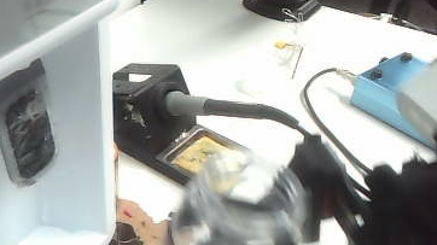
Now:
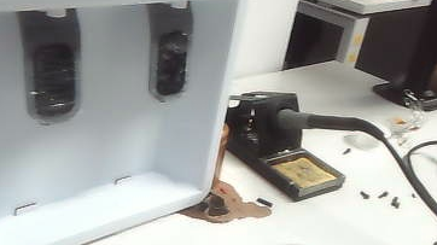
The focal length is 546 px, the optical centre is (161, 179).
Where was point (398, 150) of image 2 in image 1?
[293, 86]
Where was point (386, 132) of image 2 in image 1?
[275, 62]
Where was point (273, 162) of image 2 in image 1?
[173, 155]
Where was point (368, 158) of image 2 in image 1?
hidden
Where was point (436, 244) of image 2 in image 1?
hidden
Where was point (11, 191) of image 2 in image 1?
out of view
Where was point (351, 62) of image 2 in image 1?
out of view
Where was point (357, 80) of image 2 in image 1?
out of view
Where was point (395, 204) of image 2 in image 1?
hidden
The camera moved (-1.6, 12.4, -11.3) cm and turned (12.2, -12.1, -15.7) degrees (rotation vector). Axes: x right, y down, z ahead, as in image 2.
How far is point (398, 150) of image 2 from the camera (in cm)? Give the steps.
Match in image 1: (293, 86)
Lens distortion: small
With the camera's turn undone = (293, 86) rotated by (-12.2, 12.1, 15.7) degrees = (427, 258)
Shift in y = 258 − 150 = 108 px
Pixels from centre = 258 − 179 = 79 px
Depth = (focal length × move down − pixels from centre × move ahead) / shift = (546 × 12.4 − 79 × (-11.3)) / 108 = (6770.4 − (-892.7)) / 108 = 7663.1 / 108 = 71.0 cm
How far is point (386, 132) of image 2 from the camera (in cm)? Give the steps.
Match in image 1: (275, 62)
Lens distortion: small
With the camera's turn undone = (275, 62) rotated by (-12.2, 12.1, 15.7) degrees = (412, 228)
Shift in y = 228 − 132 = 96 px
Pixels from centre = 228 − 179 = 49 px
Depth = (focal length × move down − pixels from centre × move ahead) / shift = (546 × 12.4 − 49 × (-11.3)) / 96 = (6770.4 − (-553.7)) / 96 = 7324.1 / 96 = 76.3 cm
